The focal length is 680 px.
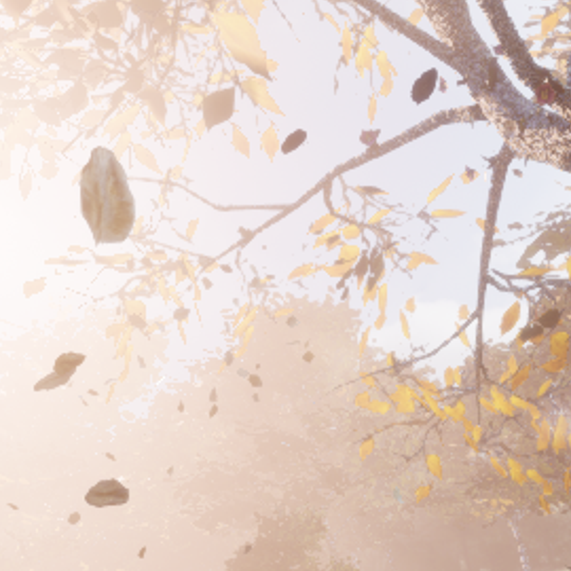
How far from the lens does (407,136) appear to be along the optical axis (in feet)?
46.6

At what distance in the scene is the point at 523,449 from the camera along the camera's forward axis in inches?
1757

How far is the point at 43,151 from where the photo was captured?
22837 mm

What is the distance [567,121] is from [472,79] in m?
3.27

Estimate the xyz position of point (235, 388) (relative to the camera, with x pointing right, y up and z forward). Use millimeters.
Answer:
(-3307, -8008, 52679)

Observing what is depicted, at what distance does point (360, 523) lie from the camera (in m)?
68.7

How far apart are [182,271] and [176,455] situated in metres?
51.6

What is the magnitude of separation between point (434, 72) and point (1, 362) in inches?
2562

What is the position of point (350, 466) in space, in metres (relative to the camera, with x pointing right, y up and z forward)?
(5.22, -14.31, 52.02)

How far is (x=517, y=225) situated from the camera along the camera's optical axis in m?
33.4

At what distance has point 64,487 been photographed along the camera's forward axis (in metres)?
61.4

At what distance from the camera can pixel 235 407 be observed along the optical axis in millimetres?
55608

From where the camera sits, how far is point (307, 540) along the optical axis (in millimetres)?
35351

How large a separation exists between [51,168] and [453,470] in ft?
129

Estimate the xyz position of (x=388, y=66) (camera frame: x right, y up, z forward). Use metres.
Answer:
(3.52, 6.87, 22.71)

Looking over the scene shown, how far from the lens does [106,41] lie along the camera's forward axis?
49.7 feet
